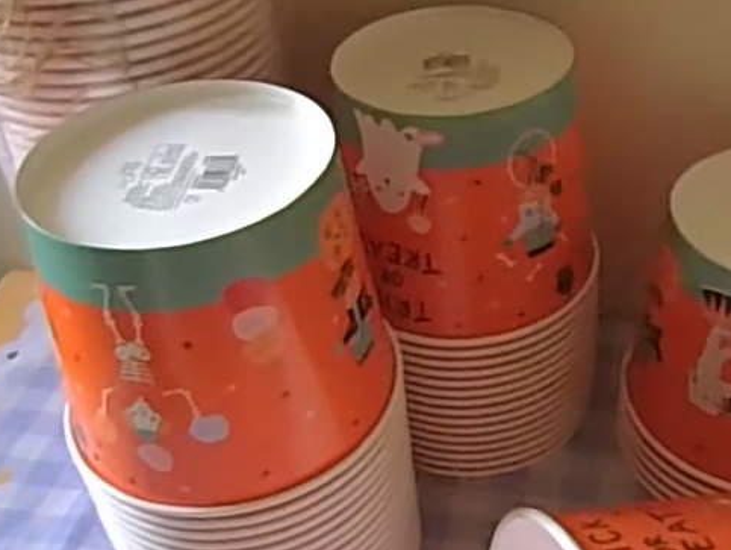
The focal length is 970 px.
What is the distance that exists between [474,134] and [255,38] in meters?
0.13

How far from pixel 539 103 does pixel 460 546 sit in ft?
0.85

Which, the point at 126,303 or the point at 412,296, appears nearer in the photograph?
the point at 126,303

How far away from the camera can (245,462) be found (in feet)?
1.40

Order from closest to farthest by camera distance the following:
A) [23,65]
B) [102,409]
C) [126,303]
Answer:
[126,303], [102,409], [23,65]

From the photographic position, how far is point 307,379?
1.387 ft

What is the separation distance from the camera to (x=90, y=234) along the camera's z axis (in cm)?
39.3

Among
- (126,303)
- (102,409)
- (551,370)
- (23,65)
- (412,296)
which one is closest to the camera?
(126,303)

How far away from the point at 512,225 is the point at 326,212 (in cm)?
14.0

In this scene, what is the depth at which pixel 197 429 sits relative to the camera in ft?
1.35

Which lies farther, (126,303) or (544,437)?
(544,437)

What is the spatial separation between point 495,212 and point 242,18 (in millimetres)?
166

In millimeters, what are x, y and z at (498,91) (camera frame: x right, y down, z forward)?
(69, -94, 500)

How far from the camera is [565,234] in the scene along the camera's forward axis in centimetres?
53.5

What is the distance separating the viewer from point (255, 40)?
1.724 ft

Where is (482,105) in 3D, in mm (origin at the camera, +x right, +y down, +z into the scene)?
(59, -85, 488)

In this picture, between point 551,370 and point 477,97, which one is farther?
point 551,370

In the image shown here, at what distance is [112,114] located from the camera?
0.46 m

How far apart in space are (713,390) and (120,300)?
31.1 centimetres

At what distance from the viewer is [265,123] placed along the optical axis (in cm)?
44.4

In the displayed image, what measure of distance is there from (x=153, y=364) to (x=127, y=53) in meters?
0.17

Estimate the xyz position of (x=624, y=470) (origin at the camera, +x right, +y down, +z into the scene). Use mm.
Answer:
(162, 122, 599)

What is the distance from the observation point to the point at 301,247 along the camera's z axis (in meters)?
0.39
